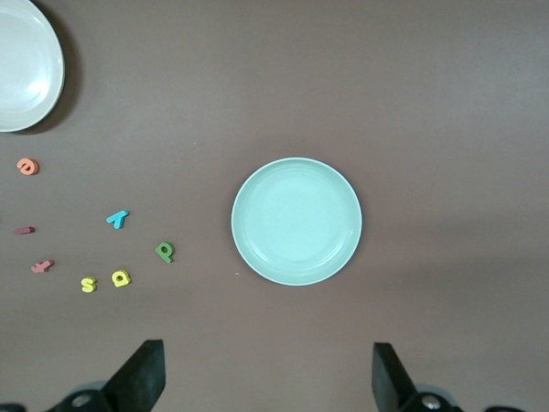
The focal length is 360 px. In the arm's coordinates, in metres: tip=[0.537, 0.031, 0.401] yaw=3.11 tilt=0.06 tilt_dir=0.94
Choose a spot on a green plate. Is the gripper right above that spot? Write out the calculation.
Green plate: at (296, 222)
Going straight down, the gripper lands at: (293, 217)
Offset right in the picture ≈ 0.004 m
Offset up in the picture ≈ -0.009 m
Picture right, in the arm's axes = (cos(yaw), sin(yaw)) = (cos(3.11), sin(3.11)) = (-1.000, 0.032)
Picture up, in the arm's axes = (-sin(yaw), cos(yaw)) = (-0.032, -1.000)
Move = offset right × picture right + offset up × picture up = 0.004 × (-1.000, 0.032) + (-0.009) × (-0.032, -1.000) = (-0.004, 0.009) m
Goal = tip + move = (0.537, 0.031) + (-0.004, 0.009) = (0.533, 0.040) m
Length of the move = √((-0.004)² + 0.009²) = 0.010 m
Lined up (within 0.02 m)? 0.010 < 0.02, so yes
